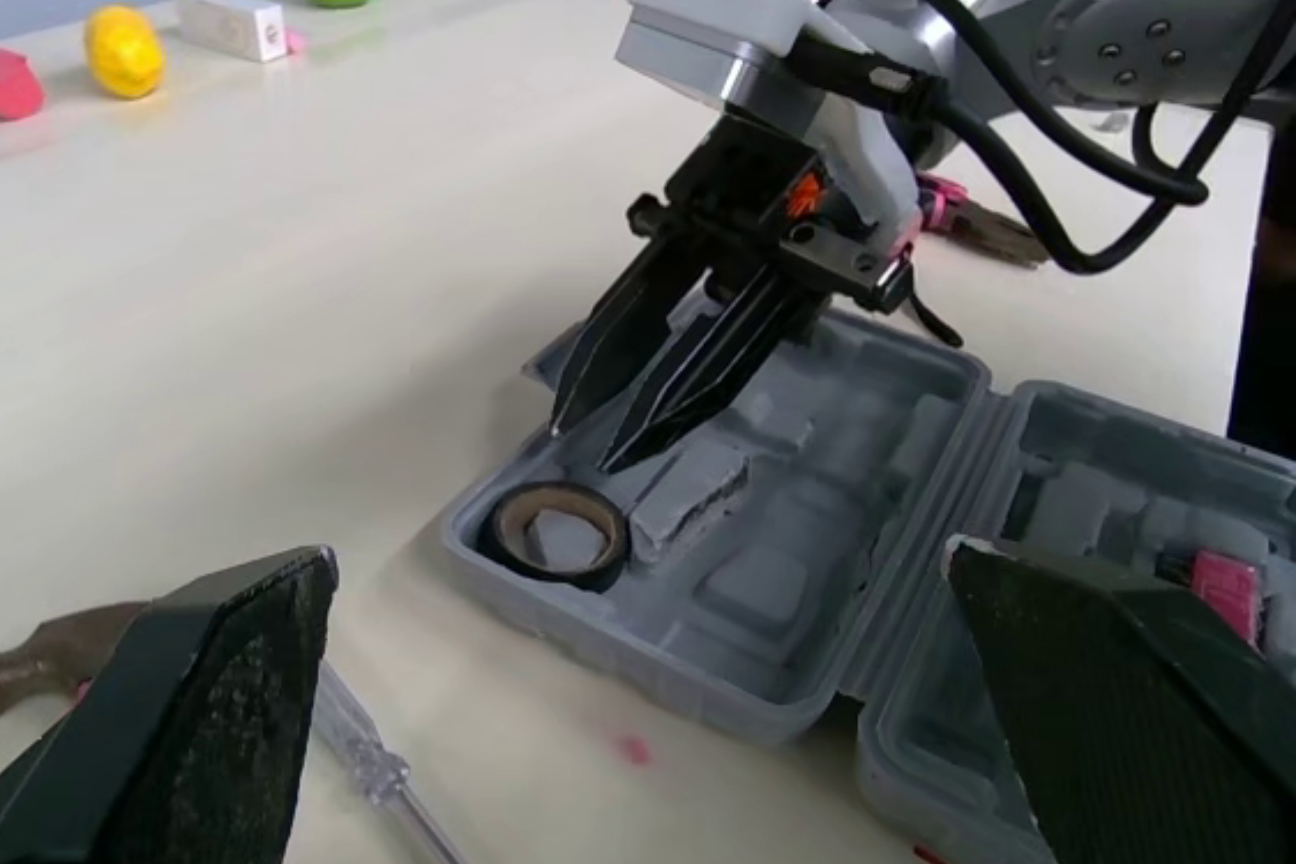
What's the depth of the black tape roll in this frame?
[A] 0.894 m
[B] 0.141 m
[C] 0.260 m
[D] 0.482 m
Answer: C
Does a 0.08 m opening suffice to grasp the black tape roll across its width?
[A] No
[B] Yes
Answer: B
